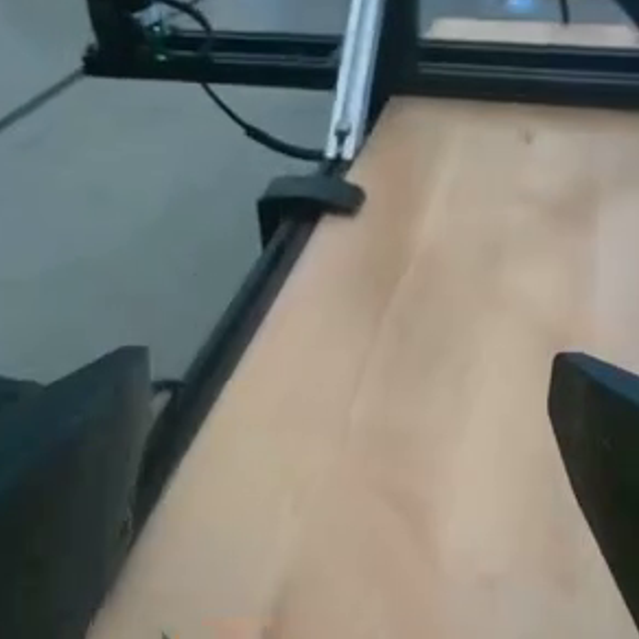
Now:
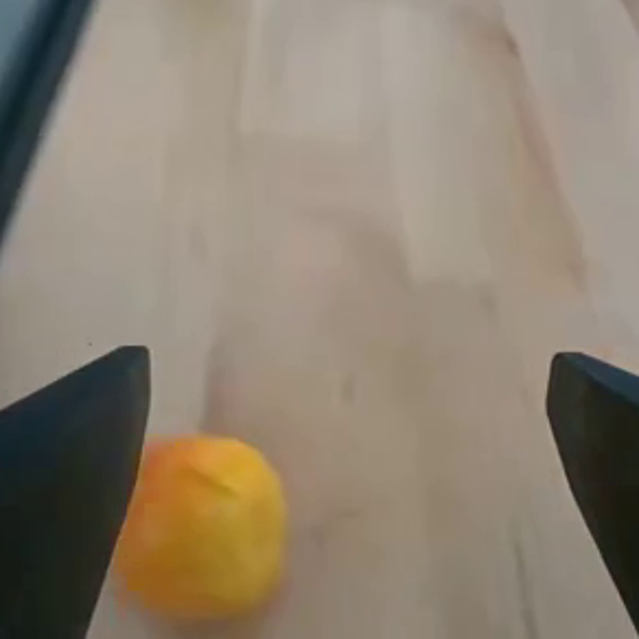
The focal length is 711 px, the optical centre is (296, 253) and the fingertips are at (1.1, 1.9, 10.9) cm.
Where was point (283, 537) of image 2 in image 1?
out of view
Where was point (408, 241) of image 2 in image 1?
[447, 528]
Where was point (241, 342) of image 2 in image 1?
[306, 586]
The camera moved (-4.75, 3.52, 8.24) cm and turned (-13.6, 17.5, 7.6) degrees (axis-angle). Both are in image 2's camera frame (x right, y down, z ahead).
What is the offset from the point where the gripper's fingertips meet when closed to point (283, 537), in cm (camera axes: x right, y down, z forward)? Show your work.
Same point in image 1: out of view, so can't triangulate
Depth ≈ 12.3 cm
Right of the camera = (x - centre x) * depth / focal length = (283 - 296) * 12.3 / 711 = -0.2 cm
Down from the camera = (y - centre y) * depth / focal length = (537 - 253) * 12.3 / 711 = 4.9 cm
Offset = (right, down, depth) - fingertips = (-0.2, 4.9, 12.3) - (1.1, 1.9, 10.9) = (-1.3, 3.0, 1.4) cm
If I closed now, would that point be between the fingertips? no
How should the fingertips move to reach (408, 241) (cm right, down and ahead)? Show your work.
Same point in image 1: (447, 528)
Lens distortion: small
Without the rotation = (447, 528) rotated by (13.6, -17.5, -7.6) degrees = (246, 336)
Shift in x = 246 - 408 = -162 px
Pixels from centre = 246 - 296 = -50 px
Depth = (focal length * move right - pixels from centre * move ahead) / shift = (711 * (-4.75) - (-50) * 8.24) / (-162) = (-3377.25 - (-412)) / (-162) = -2965.25 / (-162) = 18.3 cm
Right of the camera = (x - centre x) * depth / focal length = (408 - 296) * 18.3 / 711 = 2.9 cm
Down from the camera = (y - centre y) * depth / focal length = (241 - 253) * 18.3 / 711 = -0.3 cm
Offset = (right, down, depth) - fingertips = (2.9, -0.3, 18.3) - (1.1, 1.9, 10.9) = (1.8, -2.2, 7.4) cm
If I closed now, would that point be between the fingertips? no
